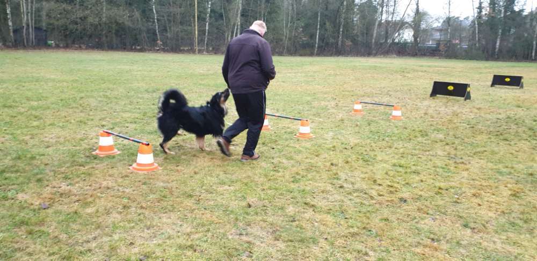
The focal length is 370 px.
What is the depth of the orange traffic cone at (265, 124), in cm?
739.8
